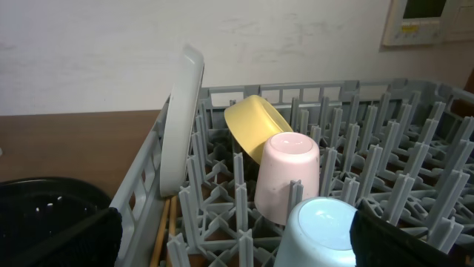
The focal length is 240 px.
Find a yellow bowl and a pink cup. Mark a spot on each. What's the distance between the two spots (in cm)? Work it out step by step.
Yellow bowl: pixel (255, 122), depth ~ 30.6 cm
Pink cup: pixel (290, 156), depth ~ 24.4 cm
Offset across the image ~ 4.8 cm
Depth offset = 30.6 - 24.4 = 6.2 cm
Total distance = sqrt(offset across the image**2 + depth offset**2) = sqrt(4.8**2 + 6.2**2) = 7.8 cm
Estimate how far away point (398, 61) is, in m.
0.588
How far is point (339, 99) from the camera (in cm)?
47.2
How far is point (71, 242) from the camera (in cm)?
6.8
